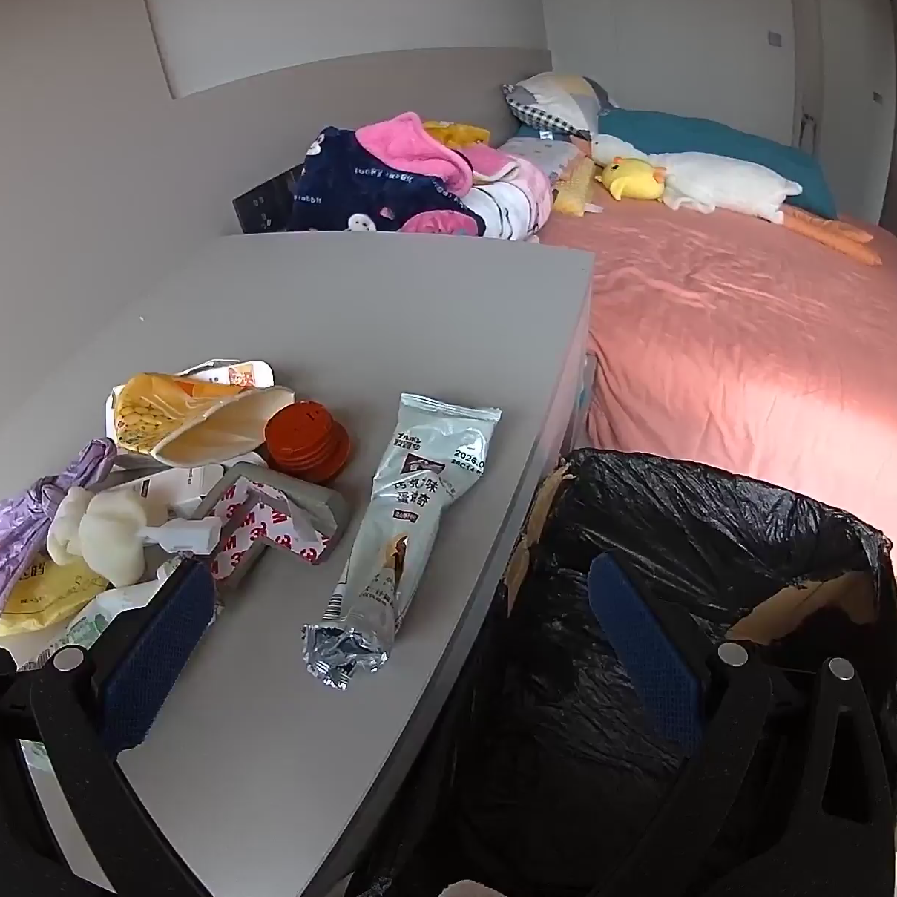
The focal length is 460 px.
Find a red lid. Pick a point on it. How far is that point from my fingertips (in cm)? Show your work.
Where the fingertips would meet: pixel (404, 557), depth ≈ 12.9 cm
Red lid: pixel (309, 440), depth ≈ 21.6 cm
Forward = object depth - fingertip depth = 21.6 - 12.9 = 8.7 cm
Right of the fingertips ≈ -4.5 cm
Down from the fingertips ≈ -3.2 cm
Straight-line distance = √(forward² + right² + down²) = √(8.7² + (-4.5)² + (-3.2)²) = 10.3 cm
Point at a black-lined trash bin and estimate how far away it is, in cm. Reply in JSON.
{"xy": [698, 601], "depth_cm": 35.6}
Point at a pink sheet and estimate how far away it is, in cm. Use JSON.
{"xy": [757, 347], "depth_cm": 64.9}
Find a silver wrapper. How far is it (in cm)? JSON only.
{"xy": [401, 519], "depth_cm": 19.5}
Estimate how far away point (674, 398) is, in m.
0.708
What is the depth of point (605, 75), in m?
1.840
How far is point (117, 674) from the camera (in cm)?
6.1
